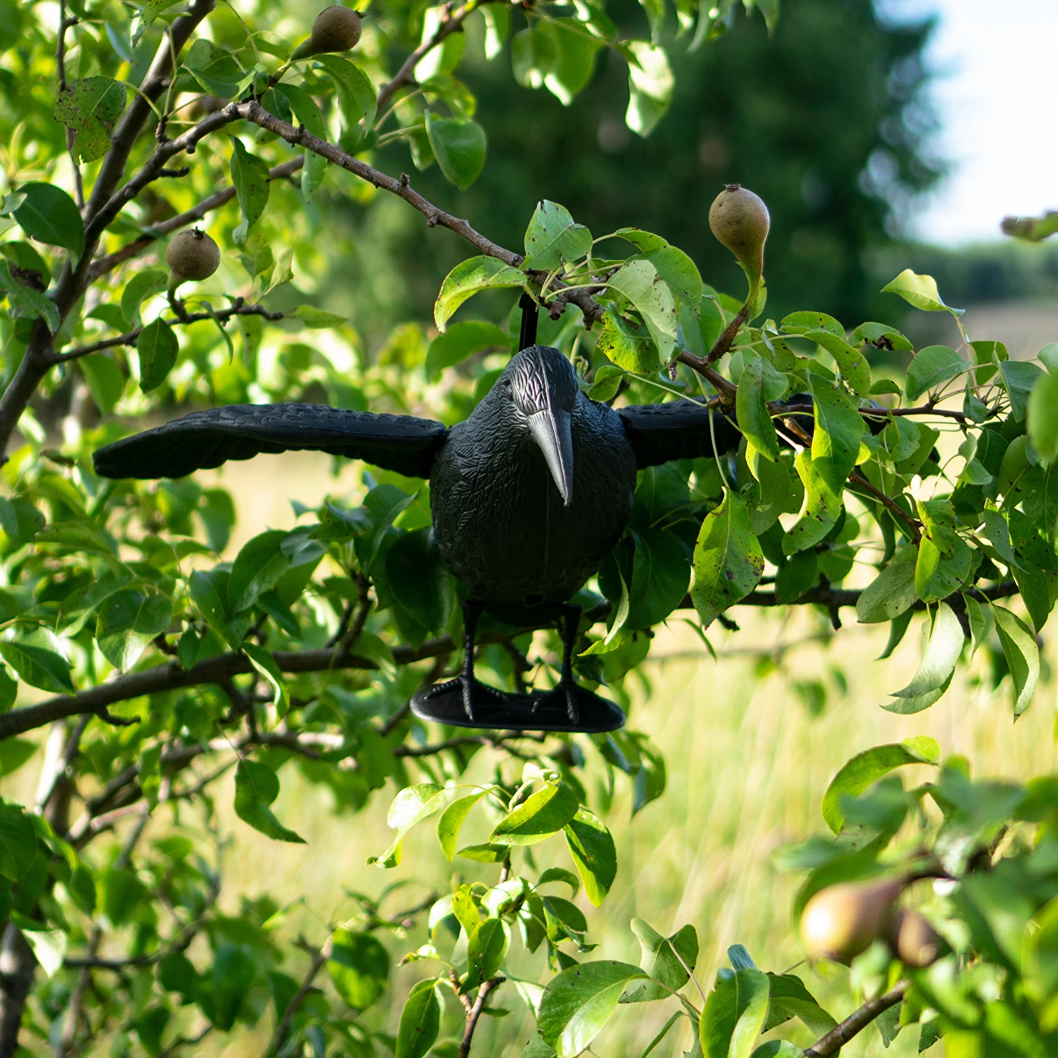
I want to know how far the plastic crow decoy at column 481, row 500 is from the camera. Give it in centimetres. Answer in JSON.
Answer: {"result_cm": 84.5}
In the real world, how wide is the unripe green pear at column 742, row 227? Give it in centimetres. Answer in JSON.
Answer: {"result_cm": 3.0}
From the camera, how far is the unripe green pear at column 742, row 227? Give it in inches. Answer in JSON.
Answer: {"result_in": 30.9}
